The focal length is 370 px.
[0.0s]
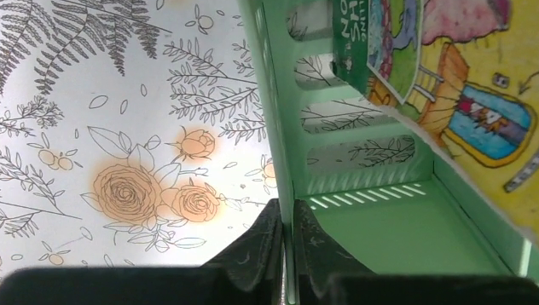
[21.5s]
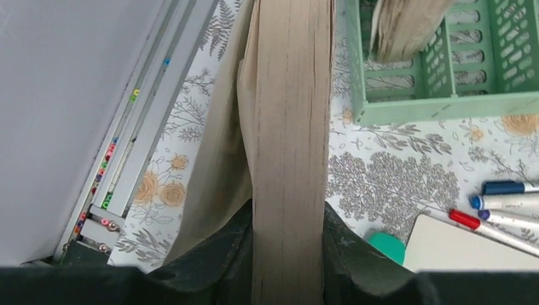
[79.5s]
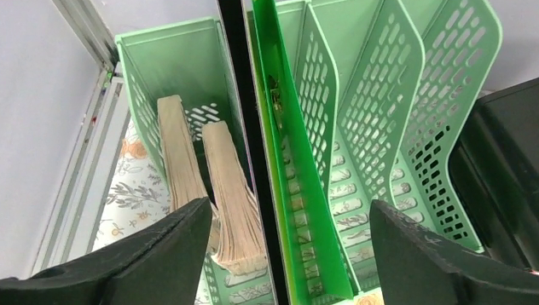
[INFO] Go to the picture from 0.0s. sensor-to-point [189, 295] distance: 3 centimetres
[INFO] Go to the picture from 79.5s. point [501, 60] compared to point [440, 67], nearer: Point [440, 67]
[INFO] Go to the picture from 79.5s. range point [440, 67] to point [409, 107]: 10 centimetres
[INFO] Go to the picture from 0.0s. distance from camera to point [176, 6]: 18 centimetres
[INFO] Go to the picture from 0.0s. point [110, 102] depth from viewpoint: 20 centimetres
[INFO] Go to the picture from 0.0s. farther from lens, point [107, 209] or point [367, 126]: Point [107, 209]
